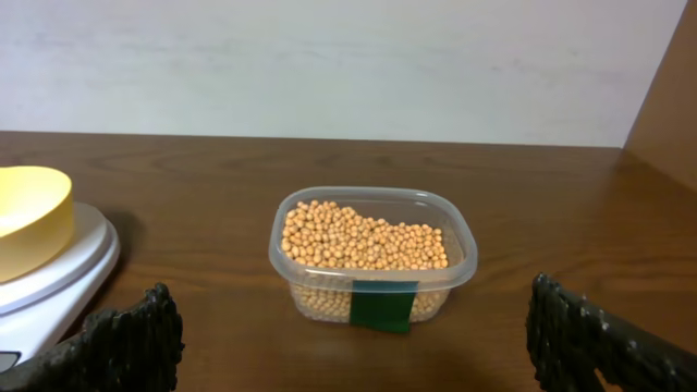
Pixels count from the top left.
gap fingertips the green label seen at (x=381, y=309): 18.6 cm
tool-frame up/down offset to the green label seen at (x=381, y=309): down: 12.2 cm
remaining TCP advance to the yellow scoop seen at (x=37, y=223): 15.1 cm
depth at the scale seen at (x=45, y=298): 26.8 cm
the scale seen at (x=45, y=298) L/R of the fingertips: left
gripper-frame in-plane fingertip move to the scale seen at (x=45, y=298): left: 23.1 cm and down: 11.3 cm
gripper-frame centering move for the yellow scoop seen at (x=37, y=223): left: 22.7 cm and down: 5.6 cm
